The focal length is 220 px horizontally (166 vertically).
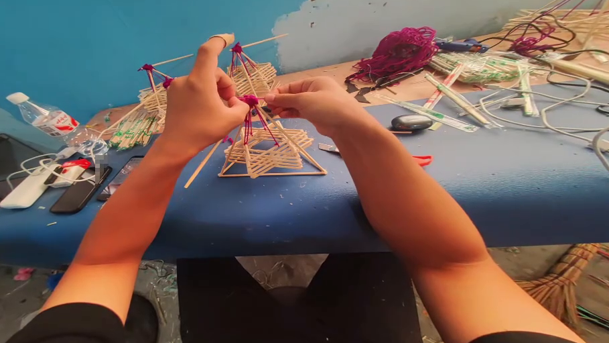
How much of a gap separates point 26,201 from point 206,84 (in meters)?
0.599

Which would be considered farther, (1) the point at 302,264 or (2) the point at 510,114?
(1) the point at 302,264

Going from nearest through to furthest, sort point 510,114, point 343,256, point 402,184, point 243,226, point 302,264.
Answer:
point 402,184 → point 243,226 → point 510,114 → point 343,256 → point 302,264

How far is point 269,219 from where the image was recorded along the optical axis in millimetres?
340

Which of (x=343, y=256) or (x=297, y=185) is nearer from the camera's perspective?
(x=297, y=185)

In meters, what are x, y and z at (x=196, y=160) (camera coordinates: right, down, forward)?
(-0.223, -0.031, 0.410)

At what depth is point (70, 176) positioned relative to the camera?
1.280 ft

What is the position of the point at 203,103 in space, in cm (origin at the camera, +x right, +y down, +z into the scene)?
(-9.8, -8.9, 19.0)

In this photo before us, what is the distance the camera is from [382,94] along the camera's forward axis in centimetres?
56.3

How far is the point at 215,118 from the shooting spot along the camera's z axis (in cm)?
20.4

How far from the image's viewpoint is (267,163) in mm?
346

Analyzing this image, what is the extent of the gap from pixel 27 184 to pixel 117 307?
1.692 ft

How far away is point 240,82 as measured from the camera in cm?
52.2

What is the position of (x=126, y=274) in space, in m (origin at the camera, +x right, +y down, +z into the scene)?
(-0.217, 0.171, 0.228)

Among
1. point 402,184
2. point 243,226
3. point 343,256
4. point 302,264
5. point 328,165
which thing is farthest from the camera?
point 302,264

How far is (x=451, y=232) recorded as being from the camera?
296 mm

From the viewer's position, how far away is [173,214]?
0.358 metres

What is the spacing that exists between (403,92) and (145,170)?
59.1cm

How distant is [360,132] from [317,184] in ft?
0.466

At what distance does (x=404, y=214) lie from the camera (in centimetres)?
29.4

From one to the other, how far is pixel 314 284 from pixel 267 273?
0.544 metres

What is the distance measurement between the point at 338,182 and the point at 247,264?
964 millimetres

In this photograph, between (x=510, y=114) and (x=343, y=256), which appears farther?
(x=343, y=256)
